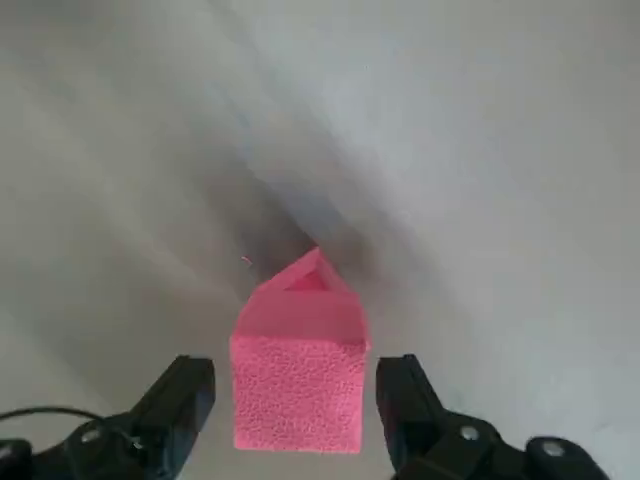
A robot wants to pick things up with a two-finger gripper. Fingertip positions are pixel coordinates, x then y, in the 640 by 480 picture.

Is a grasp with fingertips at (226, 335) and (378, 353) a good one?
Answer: Yes

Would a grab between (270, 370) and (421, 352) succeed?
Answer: No

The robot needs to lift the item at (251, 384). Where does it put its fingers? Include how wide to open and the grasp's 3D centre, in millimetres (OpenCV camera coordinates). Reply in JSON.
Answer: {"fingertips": [[220, 337], [381, 372]], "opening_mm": 86, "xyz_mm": [-11, 58, 201]}

